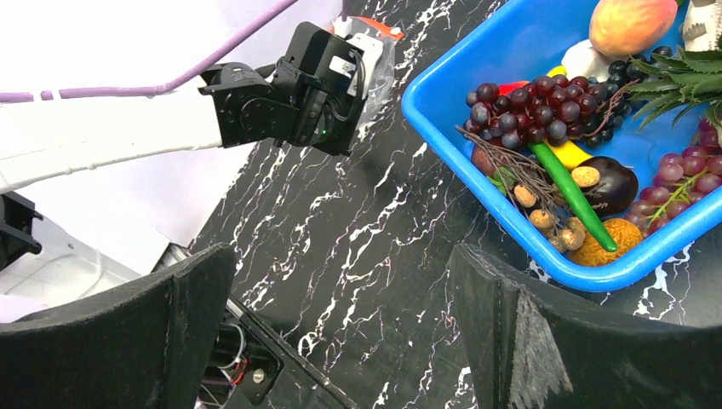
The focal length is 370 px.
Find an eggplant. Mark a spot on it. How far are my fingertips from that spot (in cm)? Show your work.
Where the fingertips would meet: at (340, 251), depth ≈ 14.9 cm
Eggplant: at (609, 183), depth ≈ 34.7 cm
Forward = object depth - fingertip depth = 34.7 - 14.9 = 19.8 cm
Right of the fingertips ≈ 24.3 cm
Down from the fingertips ≈ -4.1 cm
Total distance = √(forward² + right² + down²) = √(19.8² + 24.3² + (-4.1)²) = 31.6 cm
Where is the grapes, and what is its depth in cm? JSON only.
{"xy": [528, 106], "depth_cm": 40.8}
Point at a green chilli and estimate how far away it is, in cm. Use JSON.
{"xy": [566, 192], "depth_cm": 33.0}
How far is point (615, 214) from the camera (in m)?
0.362
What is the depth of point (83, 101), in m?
0.281
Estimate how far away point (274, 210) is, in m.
0.664
